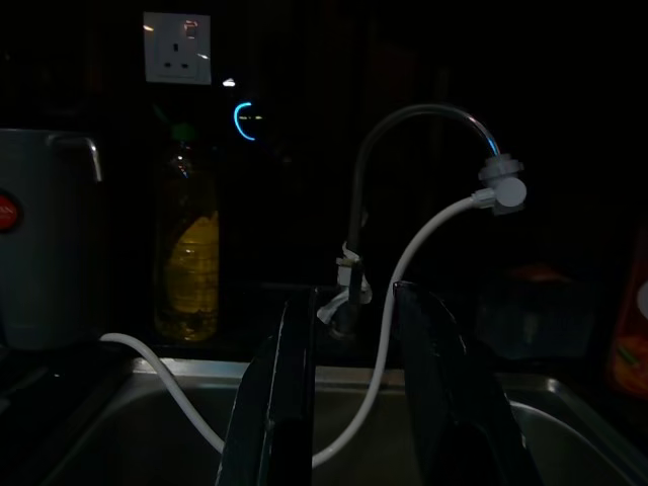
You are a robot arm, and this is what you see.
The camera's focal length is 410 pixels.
Operator: Compare the depth of the spot at pixel [330, 323] and the faucet at pixel [389, 122]; which is closer to the camera?
A. the spot at pixel [330, 323]
B. the faucet at pixel [389, 122]
Robot: B
Operator: how far away is the spot at pixel [532, 391] from the camera in this shot
A. 476 mm
B. 730 mm
Robot: A
Operator: Kindly provide the distance between the spot at pixel [532, 391] and the faucet at pixel [389, 122].
A. 352 mm
B. 772 mm
Robot: A
Operator: I want to know how far the spot at pixel [557, 416] is from the spot at pixel [330, 323].
A. 150 mm
B. 83 mm
C. 271 mm
Robot: C
